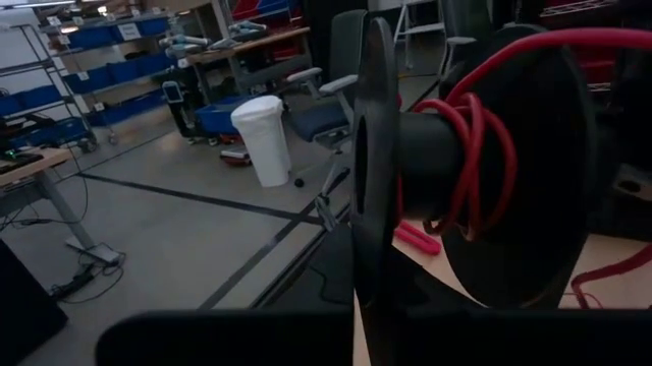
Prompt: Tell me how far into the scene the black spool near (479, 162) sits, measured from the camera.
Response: 10.0 cm

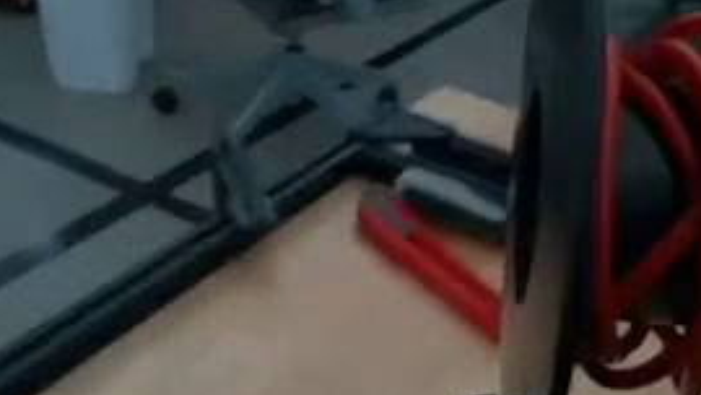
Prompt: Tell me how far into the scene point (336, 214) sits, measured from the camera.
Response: 55.9 cm

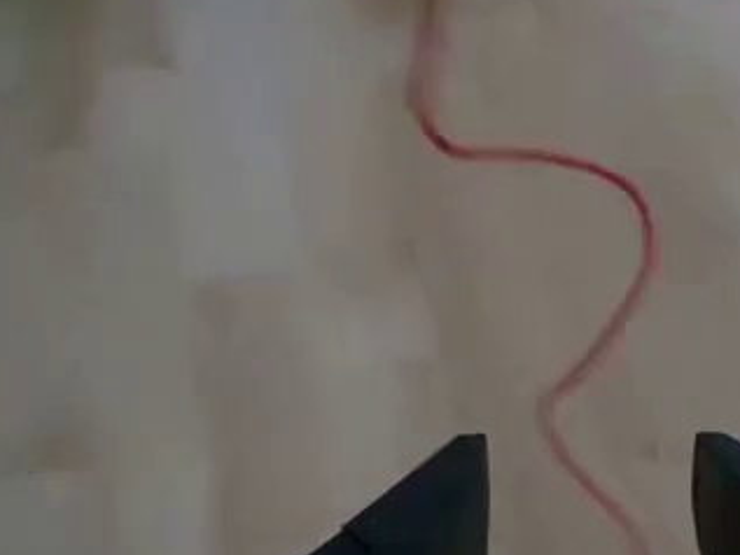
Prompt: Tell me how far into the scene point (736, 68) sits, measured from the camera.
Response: 33.6 cm

